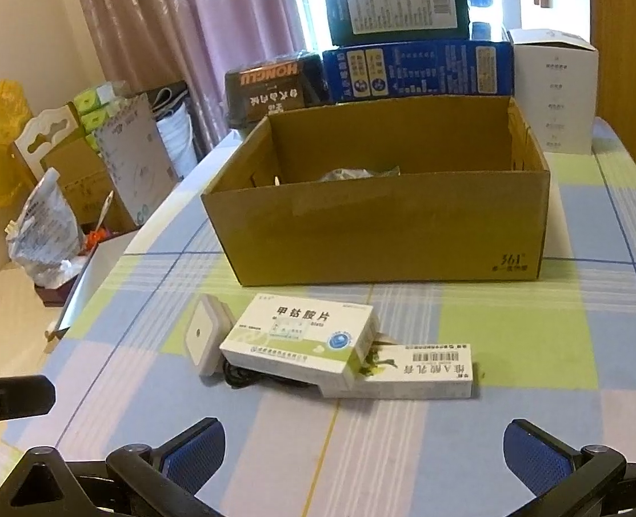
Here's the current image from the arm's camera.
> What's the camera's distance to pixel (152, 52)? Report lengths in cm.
It's about 172.0 cm away.
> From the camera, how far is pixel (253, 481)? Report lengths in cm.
The depth is 30.5 cm.
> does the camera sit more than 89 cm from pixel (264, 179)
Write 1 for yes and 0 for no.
0
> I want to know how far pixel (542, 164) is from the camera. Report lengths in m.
Around 0.347 m.
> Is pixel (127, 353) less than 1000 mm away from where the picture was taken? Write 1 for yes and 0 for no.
1
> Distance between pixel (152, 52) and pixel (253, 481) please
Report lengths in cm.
My estimate is 196.2 cm.
